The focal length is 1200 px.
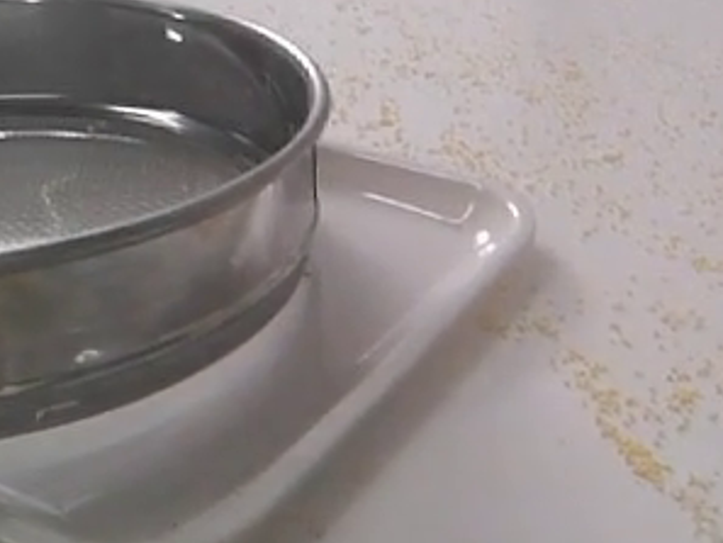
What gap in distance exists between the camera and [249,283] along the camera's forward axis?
1.013 ft

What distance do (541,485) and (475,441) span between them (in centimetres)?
2.2

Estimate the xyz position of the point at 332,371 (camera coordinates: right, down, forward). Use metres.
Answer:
(-0.008, 0.027, 0.322)

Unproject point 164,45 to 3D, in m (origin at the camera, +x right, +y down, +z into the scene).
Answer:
(-0.068, -0.078, 0.425)

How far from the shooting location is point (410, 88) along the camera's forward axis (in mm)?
493

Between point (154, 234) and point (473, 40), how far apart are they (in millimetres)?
301

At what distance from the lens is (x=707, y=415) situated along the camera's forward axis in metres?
0.305

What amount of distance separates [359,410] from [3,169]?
0.181 meters

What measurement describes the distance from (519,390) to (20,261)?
0.433 feet

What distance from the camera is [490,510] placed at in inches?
10.82

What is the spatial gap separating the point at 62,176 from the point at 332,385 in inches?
5.77

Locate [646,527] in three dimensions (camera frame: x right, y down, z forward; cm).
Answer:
(6.5, 5.8, 26.9)

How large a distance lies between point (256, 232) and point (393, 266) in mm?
73

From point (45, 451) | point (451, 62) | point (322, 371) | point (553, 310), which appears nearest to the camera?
point (45, 451)

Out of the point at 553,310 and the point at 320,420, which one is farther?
the point at 553,310

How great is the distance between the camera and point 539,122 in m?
0.464

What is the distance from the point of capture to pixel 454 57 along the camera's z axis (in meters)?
0.521

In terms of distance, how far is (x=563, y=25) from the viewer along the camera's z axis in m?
0.554

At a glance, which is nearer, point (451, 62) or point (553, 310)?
point (553, 310)

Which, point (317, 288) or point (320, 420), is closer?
point (320, 420)

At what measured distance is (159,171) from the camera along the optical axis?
411mm

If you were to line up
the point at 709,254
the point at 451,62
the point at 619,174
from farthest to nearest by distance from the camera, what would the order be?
the point at 451,62 → the point at 619,174 → the point at 709,254

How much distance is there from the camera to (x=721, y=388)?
1.032 ft
